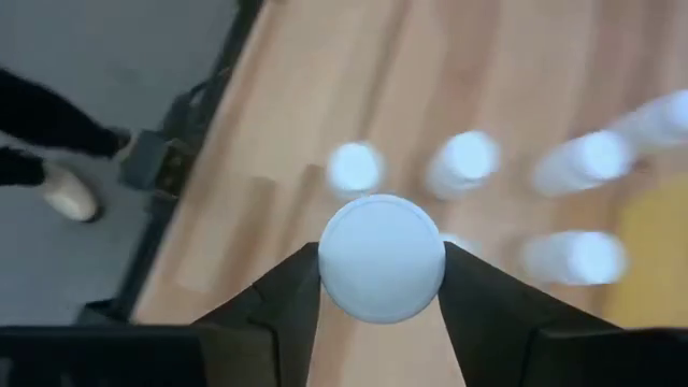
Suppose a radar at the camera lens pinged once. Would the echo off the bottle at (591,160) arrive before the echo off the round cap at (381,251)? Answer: no
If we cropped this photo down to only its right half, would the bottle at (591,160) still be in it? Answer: yes
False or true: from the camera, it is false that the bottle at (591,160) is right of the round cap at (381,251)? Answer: false
